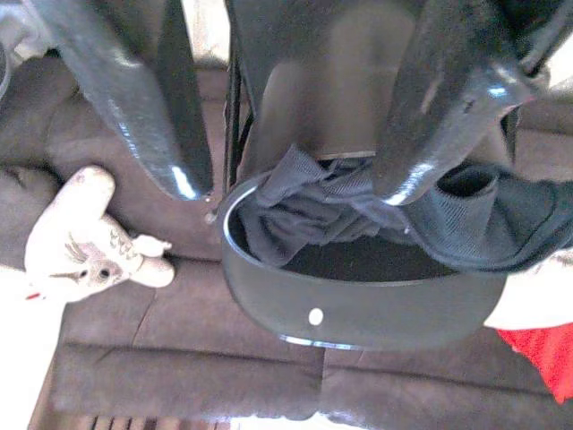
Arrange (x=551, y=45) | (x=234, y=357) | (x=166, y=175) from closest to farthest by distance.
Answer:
(x=551, y=45), (x=166, y=175), (x=234, y=357)

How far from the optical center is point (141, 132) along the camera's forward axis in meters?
0.066

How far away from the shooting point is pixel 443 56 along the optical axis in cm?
6.2

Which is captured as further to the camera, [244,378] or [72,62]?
[244,378]

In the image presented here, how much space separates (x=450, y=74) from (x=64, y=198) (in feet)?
2.356

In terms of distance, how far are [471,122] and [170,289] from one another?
2.846ft

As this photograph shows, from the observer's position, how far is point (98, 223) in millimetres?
673

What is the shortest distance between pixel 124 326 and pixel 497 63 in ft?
2.997

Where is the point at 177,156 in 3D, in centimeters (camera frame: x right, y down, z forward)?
(-2.2, -1.1, 7.4)

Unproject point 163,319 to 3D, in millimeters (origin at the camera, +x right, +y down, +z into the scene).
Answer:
(-284, 256, 848)

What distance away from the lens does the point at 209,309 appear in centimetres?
86.2

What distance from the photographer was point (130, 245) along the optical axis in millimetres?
734

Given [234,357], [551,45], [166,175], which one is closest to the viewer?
[551,45]

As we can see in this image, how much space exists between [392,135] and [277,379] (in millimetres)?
919

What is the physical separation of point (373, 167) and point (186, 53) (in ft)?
0.195

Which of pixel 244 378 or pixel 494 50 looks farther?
pixel 244 378

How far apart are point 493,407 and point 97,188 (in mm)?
1063

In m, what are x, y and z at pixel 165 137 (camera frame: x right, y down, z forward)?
(-0.022, -0.013, 0.068)

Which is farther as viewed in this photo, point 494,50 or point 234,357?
point 234,357

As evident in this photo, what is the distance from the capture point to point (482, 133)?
66mm

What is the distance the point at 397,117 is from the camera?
0.082 metres

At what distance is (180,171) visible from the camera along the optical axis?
0.261ft

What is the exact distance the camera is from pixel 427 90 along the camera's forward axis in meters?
0.066
